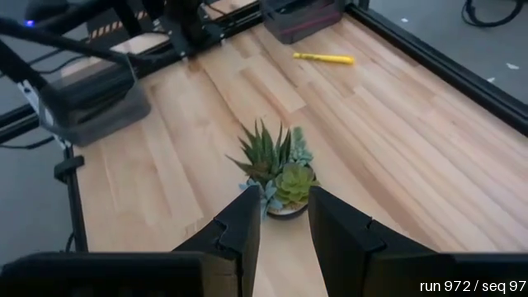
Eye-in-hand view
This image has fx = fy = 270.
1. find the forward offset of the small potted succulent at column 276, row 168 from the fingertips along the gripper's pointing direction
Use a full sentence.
The forward offset of the small potted succulent at column 276, row 168 from the gripper's fingertips along the gripper's pointing direction is 0.249 m.
